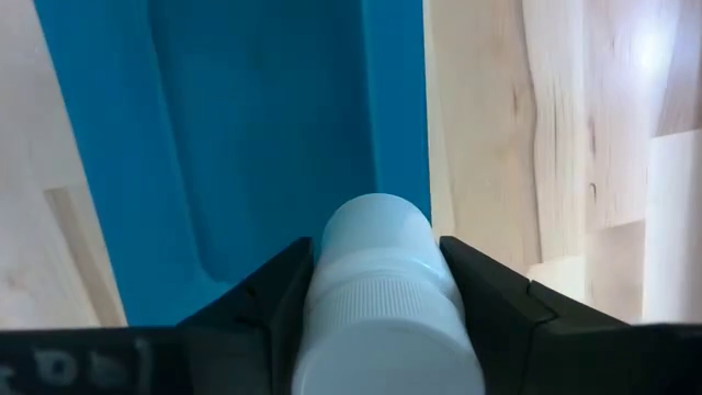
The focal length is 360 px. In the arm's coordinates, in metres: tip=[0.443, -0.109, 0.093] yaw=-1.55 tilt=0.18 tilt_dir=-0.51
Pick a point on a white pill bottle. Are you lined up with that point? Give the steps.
White pill bottle: at (378, 296)
Spot straight below the gripper: (383, 256)
Gap right in the image ≈ -0.009 m
Gap up in the image ≈ 0.008 m (measured in the arm's xy plane; from this camera angle, the point appears below the landing spot)
Image right, in the arm's axes = (cos(yaw), sin(yaw)) = (cos(-1.55), sin(-1.55)) = (0.021, -1.000)
Image up, in the arm's axes = (-sin(yaw), cos(yaw)) = (1.000, 0.021)
Move = gap right × image right + gap up × image up = -0.009 × (0.021, -1.000) + 0.008 × (1.000, 0.021) = (0.008, 0.009) m
New position = tip + move = (0.443, -0.109) + (0.008, 0.009) = (0.451, -0.100) m
Distance to move = √(0.008² + 0.009²) = 0.012 m
Lined up (within 0.02 m)? 0.012 < 0.02, so yes
